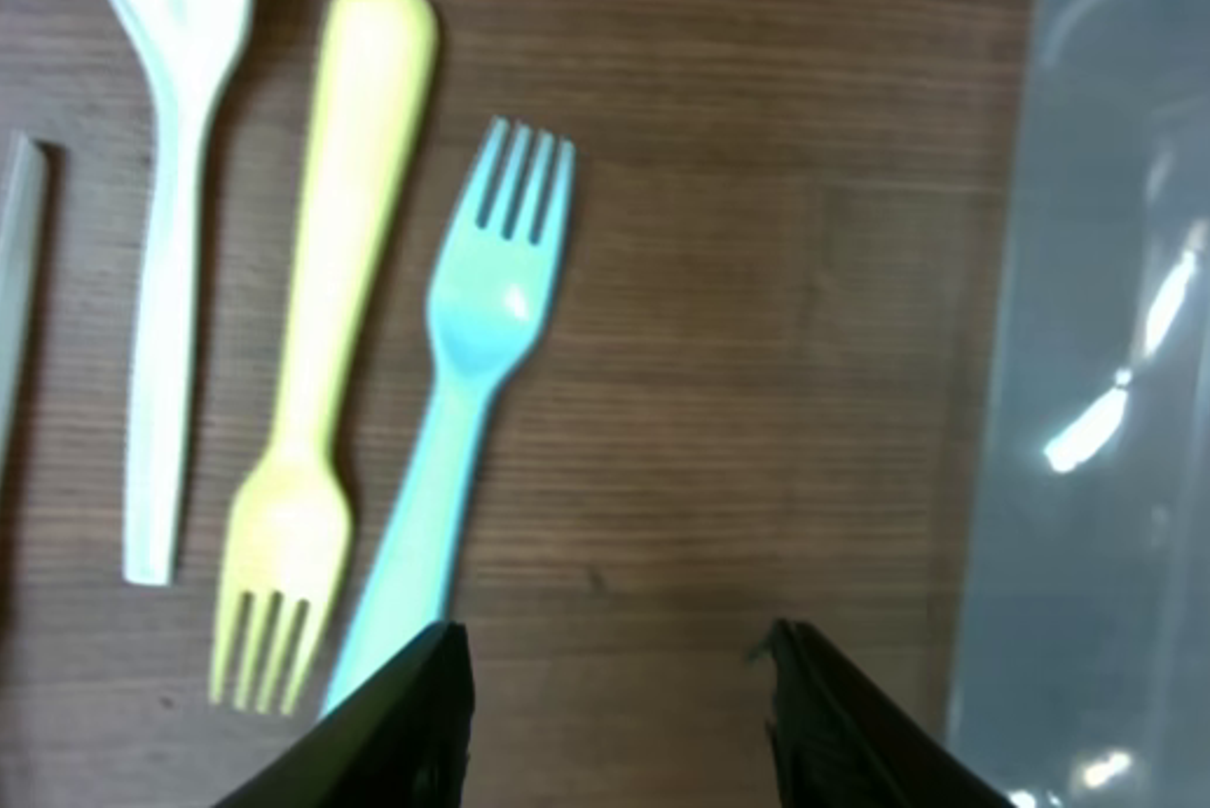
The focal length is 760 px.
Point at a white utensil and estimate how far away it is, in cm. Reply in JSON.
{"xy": [183, 3], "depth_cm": 15.3}
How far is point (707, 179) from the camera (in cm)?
18.2
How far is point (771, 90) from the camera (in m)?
0.182
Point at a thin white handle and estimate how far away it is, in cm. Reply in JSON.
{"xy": [162, 375], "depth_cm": 16.5}
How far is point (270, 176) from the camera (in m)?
0.166
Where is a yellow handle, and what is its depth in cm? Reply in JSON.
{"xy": [380, 19], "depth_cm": 16.2}
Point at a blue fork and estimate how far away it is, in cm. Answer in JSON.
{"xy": [504, 242], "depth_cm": 17.2}
